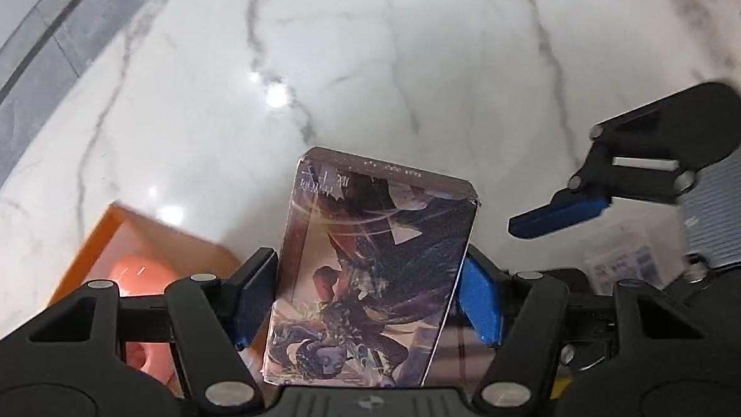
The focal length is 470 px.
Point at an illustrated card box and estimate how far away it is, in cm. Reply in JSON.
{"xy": [368, 272], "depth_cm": 12.9}
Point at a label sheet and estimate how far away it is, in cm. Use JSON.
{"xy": [626, 259], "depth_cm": 25.5}
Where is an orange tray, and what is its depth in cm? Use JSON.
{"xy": [96, 240], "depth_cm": 21.8}
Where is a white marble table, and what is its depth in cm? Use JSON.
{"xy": [398, 7], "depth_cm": 36.4}
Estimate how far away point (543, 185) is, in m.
0.287
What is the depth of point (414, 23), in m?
0.355
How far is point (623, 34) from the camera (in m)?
0.311
